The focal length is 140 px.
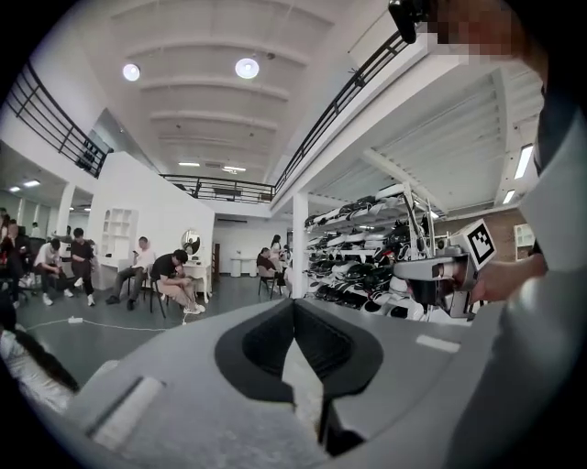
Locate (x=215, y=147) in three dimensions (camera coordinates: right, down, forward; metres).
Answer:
(-4.096, -4.387, 6.080)

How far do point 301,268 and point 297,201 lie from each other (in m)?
1.416

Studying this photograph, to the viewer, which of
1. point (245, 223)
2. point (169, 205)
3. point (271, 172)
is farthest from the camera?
point (271, 172)

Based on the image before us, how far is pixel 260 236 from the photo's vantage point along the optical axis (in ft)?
19.772

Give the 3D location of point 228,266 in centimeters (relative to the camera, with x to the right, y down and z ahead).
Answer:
(-270.6, 147.6, 544.3)

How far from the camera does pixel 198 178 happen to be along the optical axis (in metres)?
4.599

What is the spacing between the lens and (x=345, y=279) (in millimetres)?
1678

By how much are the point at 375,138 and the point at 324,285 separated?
228.7 cm

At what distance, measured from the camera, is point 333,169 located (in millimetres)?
2061

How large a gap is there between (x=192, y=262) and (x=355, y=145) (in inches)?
147.54

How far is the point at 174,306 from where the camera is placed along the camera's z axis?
1981 millimetres

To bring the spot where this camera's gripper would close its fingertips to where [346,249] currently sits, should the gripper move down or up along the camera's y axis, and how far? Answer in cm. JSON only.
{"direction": "down", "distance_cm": 18.1}

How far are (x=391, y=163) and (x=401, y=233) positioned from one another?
1.628 metres

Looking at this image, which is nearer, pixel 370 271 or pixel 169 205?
pixel 370 271

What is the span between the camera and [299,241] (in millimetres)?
2785

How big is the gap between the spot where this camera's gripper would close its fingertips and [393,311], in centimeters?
153.4

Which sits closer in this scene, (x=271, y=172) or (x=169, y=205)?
(x=169, y=205)

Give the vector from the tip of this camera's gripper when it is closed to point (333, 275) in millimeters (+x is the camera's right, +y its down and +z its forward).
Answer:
(573, 585, 1798)

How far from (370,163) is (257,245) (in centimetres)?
519.1

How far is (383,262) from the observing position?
1690 millimetres

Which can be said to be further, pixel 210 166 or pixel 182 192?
pixel 210 166

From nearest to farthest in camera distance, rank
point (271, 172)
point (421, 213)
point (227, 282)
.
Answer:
point (421, 213)
point (227, 282)
point (271, 172)

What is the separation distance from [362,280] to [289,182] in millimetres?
2564

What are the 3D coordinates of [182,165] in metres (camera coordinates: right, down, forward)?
(-6.538, -3.892, 6.422)

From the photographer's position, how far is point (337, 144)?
66.53 inches

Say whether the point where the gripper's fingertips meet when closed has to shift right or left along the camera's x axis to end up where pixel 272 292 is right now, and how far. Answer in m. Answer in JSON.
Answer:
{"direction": "left", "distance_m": 0.530}

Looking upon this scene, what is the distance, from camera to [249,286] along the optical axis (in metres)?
4.185
